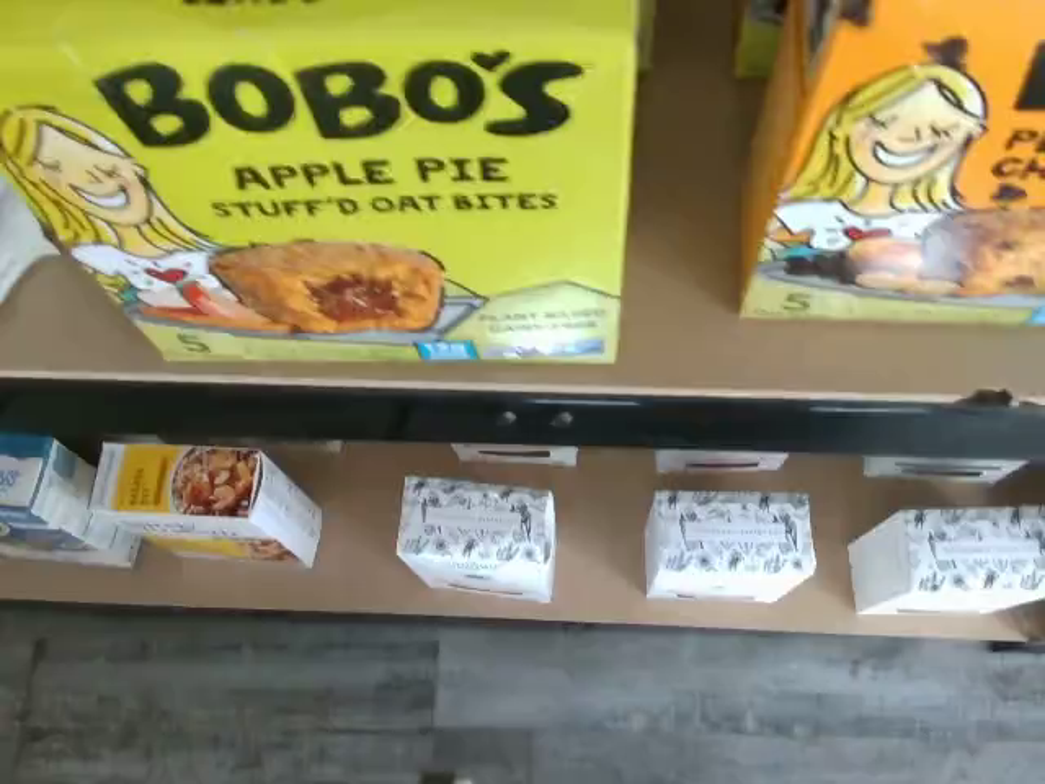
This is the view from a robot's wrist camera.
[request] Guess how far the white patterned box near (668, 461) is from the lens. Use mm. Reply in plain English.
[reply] Measured from the camera, the white patterned box near (668, 461) is 948 mm away.
